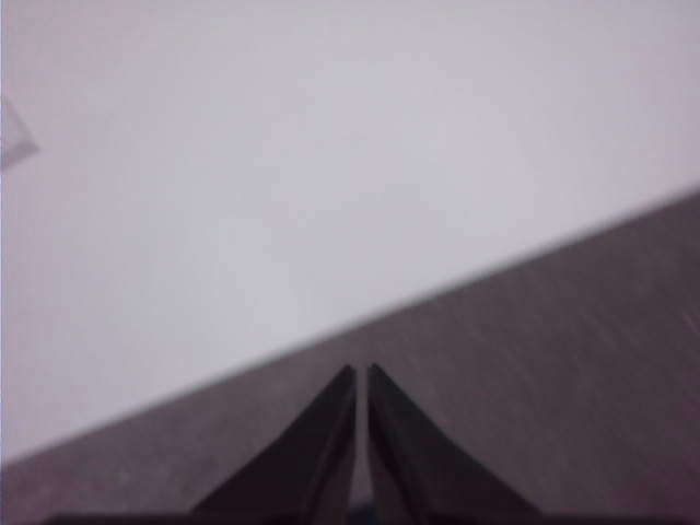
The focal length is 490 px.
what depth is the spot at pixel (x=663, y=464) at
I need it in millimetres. approximately 341 mm
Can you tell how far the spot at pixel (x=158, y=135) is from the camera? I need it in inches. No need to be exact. approximately 28 in
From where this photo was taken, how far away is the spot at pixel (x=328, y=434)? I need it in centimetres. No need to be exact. approximately 9 cm
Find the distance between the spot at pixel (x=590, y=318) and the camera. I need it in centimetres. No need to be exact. approximately 54 cm
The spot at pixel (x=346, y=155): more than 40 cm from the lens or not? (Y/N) Y
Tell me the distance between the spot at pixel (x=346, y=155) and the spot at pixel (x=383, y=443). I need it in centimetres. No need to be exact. approximately 65 cm
